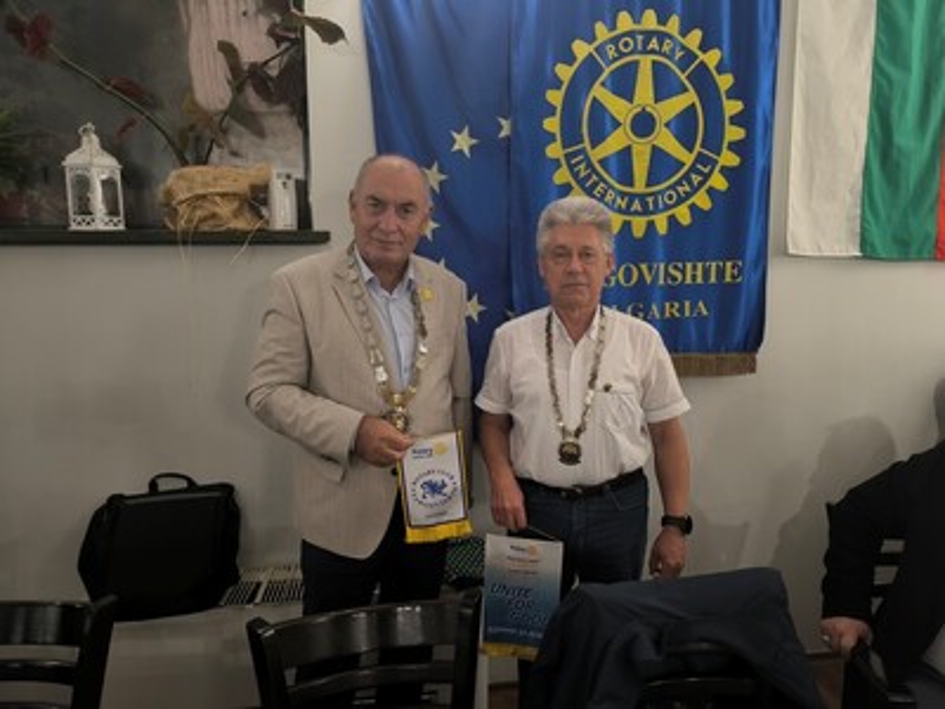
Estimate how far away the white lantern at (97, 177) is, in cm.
192.0
